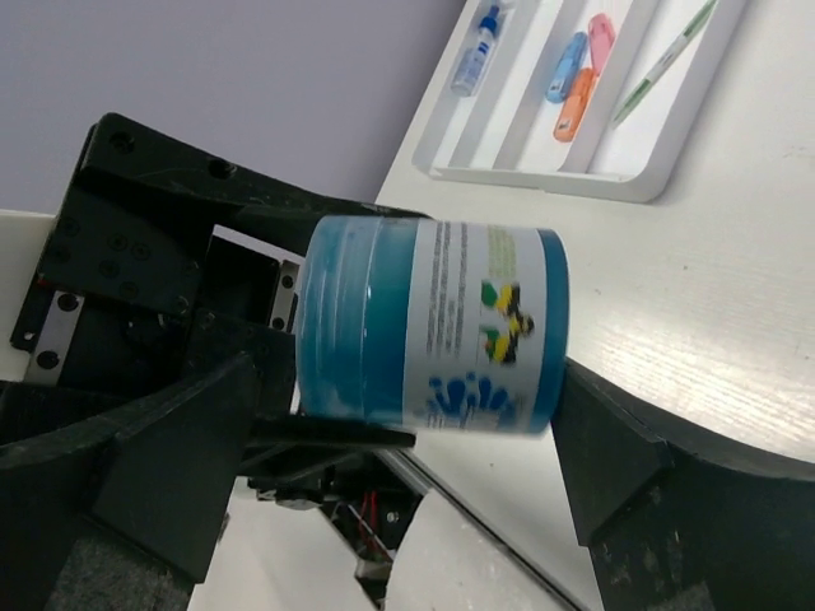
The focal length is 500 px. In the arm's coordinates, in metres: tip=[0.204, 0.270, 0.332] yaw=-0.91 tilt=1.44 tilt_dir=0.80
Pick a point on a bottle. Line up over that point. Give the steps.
Bottle: at (431, 323)
Where the gripper would land: (399, 366)
Gap right in the picture ≈ 0.029 m
Gap up in the picture ≈ -0.001 m
Picture right, in the arm's axes = (cos(yaw), sin(yaw)) = (cos(-0.91), sin(-0.91)) = (0.614, -0.790)
Picture up, in the arm's axes = (-sin(yaw), cos(yaw)) = (0.790, 0.614)
Move = gap right × picture right + gap up × picture up = 0.029 × (0.614, -0.790) + (-0.001) × (0.790, 0.614) = (0.017, -0.024) m
Target = tip + move = (0.204, 0.270) + (0.017, -0.024) = (0.221, 0.246) m
Distance to move = √(0.017² + (-0.024)²) = 0.029 m
Lined up before the move (within 0.02 m)? 0.029 ≥ 0.02, so no
